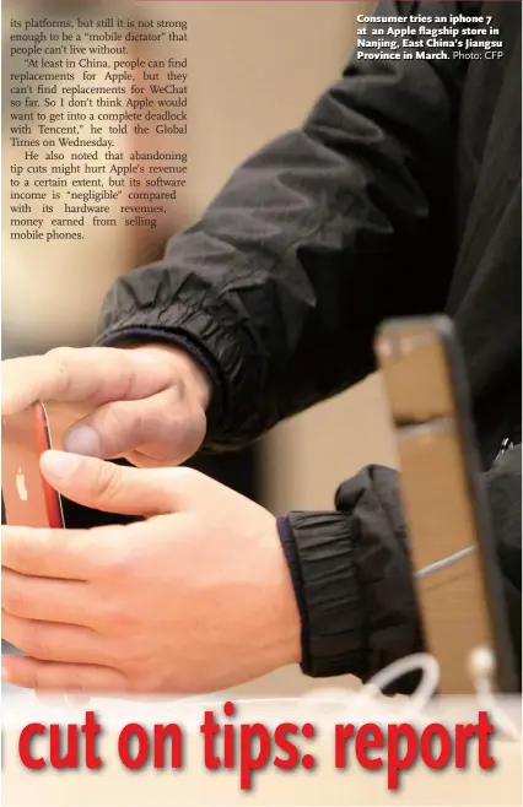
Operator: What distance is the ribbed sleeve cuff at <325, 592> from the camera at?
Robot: Approx. 56.3 cm.
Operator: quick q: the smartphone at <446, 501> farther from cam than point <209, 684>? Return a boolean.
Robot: False
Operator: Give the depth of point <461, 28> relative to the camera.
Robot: Approx. 65.6 cm.
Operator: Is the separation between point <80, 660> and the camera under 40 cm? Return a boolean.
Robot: False
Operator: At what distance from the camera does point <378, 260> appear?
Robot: Approx. 70.2 cm.
